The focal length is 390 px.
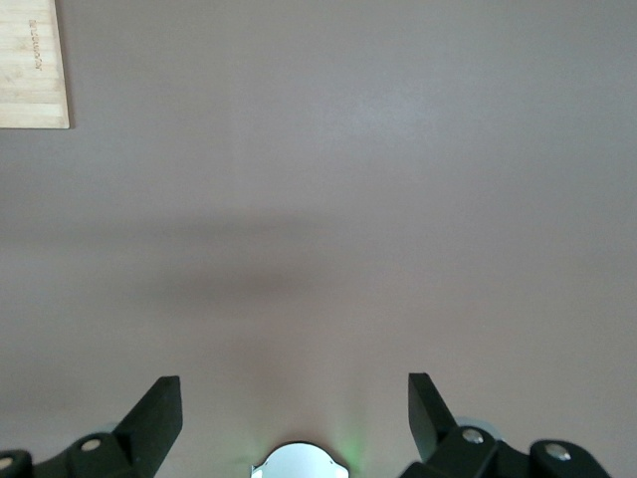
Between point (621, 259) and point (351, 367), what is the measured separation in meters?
0.50

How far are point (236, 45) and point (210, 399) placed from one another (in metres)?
0.62

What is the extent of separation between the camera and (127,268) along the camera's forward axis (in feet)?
2.18

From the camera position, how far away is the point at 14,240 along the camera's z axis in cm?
65.4

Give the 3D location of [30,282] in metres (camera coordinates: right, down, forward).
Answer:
(-0.510, 0.073, 0.669)

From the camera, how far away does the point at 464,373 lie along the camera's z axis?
2.300 ft

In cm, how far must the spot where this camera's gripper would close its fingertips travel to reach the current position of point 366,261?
50.4

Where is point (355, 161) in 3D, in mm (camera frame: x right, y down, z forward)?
(56, -128, 625)

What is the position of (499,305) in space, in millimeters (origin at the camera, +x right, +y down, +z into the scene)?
(313, 114, 674)

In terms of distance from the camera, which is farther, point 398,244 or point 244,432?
point 244,432

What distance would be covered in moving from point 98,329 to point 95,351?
44mm

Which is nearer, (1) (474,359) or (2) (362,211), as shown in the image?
(2) (362,211)

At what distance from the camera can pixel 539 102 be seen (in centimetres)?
60.5

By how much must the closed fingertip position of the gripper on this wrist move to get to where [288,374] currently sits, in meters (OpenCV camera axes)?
(-0.049, 0.186, 0.540)

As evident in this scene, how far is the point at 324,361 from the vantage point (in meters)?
0.70

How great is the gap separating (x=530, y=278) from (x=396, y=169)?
0.30 metres

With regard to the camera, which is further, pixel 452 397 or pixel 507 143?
pixel 452 397

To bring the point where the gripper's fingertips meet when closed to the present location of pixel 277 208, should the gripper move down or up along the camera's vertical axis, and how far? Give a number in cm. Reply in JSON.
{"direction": "up", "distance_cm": 11.3}

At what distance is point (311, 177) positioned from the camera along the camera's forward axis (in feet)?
2.07

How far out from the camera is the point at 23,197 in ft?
2.10

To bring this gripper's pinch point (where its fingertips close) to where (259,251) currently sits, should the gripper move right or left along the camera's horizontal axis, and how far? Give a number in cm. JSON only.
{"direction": "left", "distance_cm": 9.4}

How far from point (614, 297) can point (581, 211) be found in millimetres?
170

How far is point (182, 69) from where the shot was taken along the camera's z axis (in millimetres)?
598

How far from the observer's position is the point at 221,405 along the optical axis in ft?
2.35

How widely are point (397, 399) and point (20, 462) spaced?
0.70 metres
